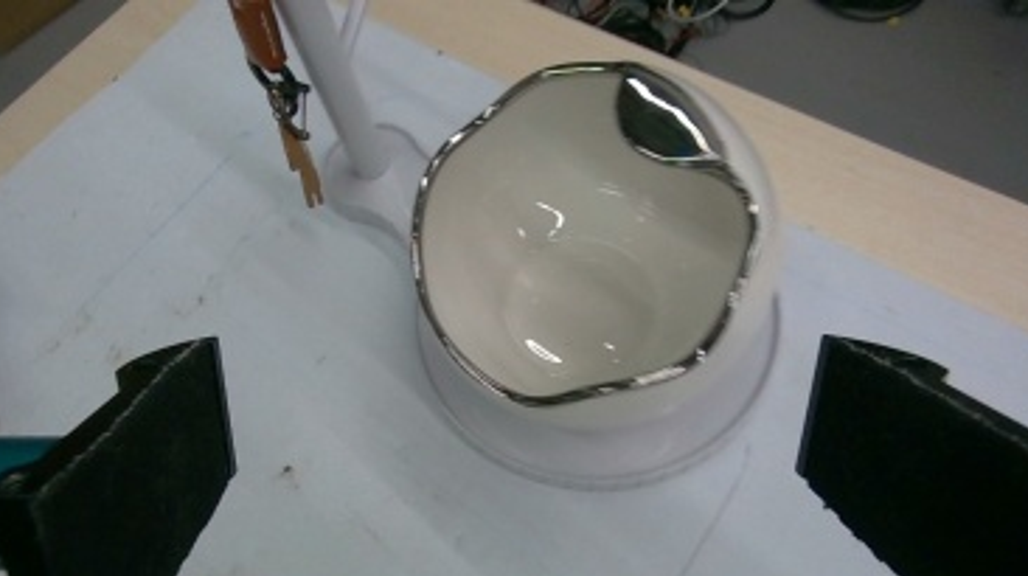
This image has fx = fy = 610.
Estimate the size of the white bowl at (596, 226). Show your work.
Physical size ≈ 16.5 cm
Edges: (596, 66), (596, 484)
Apparent size = 484 − 66 = 418 px
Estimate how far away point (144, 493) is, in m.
0.07
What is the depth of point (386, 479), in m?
0.28
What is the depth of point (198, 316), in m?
0.34
